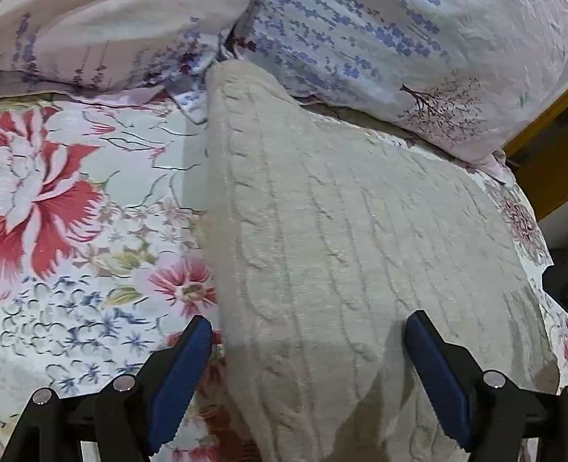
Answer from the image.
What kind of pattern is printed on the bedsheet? A floral pattern
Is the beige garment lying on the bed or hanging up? The beige garment is lying on the bed.
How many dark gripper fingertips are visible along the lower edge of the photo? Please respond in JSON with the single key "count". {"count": 2}
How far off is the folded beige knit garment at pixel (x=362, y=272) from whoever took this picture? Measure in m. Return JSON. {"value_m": 0.119}
